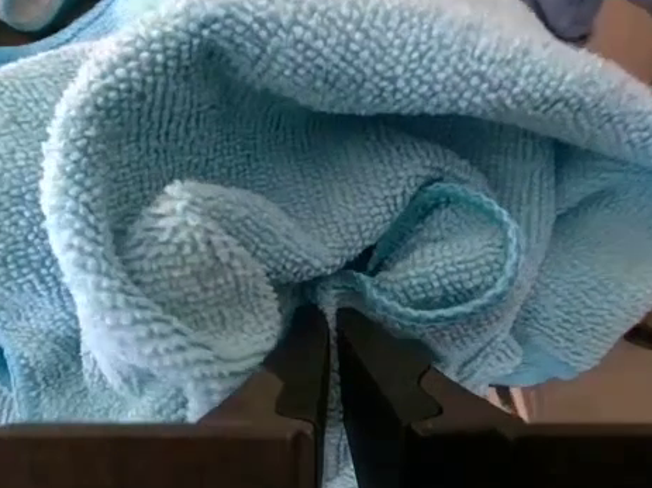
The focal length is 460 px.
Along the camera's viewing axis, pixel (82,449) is 3.3 cm out.
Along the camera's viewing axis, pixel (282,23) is 8.1 cm out.
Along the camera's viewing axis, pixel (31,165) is 9.2 cm out.
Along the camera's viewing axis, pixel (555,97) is 9.1 cm out.
